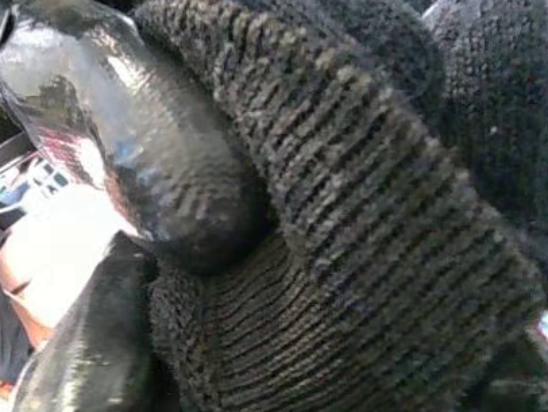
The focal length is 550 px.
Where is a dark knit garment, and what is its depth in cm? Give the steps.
Position in the image: (317, 357)
Opposite edges: (161, 354), (402, 97)
Size in the image = √((402 − 161)² + (354 − 97)²) = 352 px
Real size ≈ 3.7 cm
Distance from the camera = focal length × real size / size in the image = 550 × 3.7 / 352 = 5.8 cm
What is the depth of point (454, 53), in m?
0.061
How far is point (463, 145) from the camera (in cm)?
6.1
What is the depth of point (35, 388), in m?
0.061
